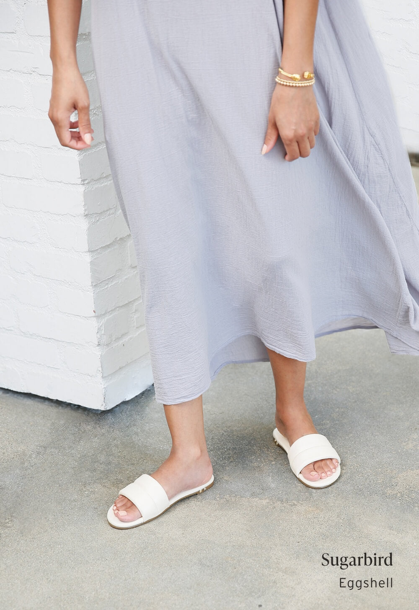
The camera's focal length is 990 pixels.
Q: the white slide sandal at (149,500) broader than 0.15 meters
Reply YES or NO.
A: NO.
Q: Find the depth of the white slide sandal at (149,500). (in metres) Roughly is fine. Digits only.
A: 1.9
